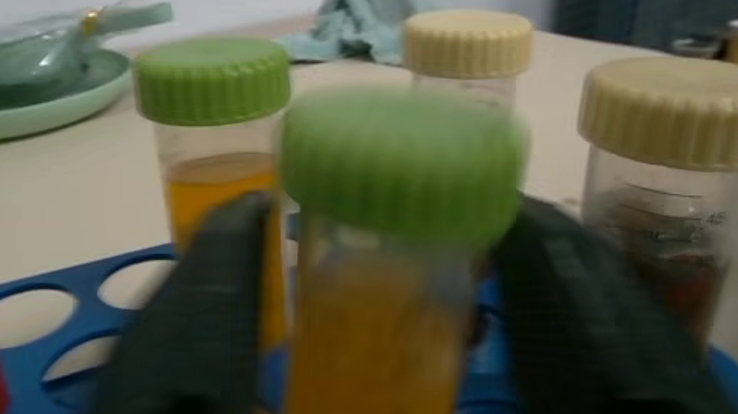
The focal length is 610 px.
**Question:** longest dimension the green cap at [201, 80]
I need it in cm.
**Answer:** Approximately 3.2 centimeters

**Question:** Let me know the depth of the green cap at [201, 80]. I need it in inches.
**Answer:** Approximately 4.7 inches

